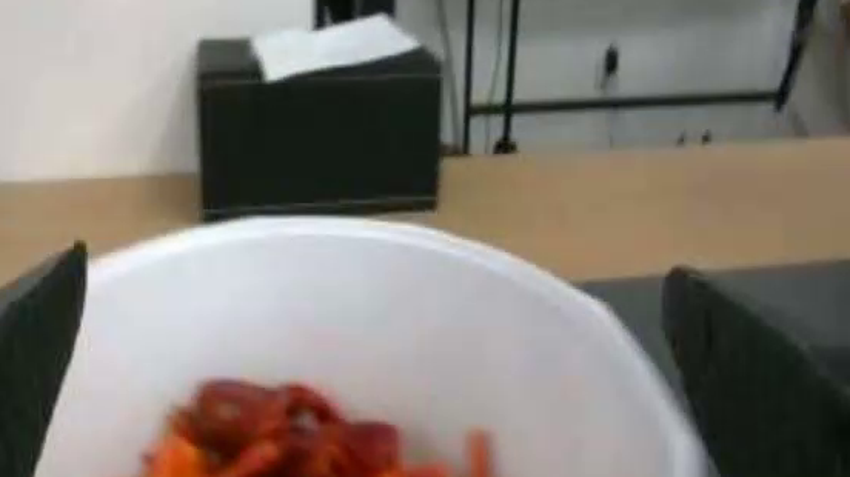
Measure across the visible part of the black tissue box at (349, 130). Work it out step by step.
True size ≈ 19.2 cm
Endpoints: (199, 130), (439, 130)
Apparent size = 439 - 199 = 240 px
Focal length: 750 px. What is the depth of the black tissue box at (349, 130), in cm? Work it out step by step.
Distance = focal length · true size / apparent size = 750 · 19.2 / 240 = 60.0 cm
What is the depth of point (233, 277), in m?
0.34
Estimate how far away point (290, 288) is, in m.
0.34
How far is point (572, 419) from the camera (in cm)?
26.2
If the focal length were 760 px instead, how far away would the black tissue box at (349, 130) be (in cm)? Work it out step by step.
Distance = focal length · true size / apparent size = 760 · 19.2 / 240 = 60.8 cm
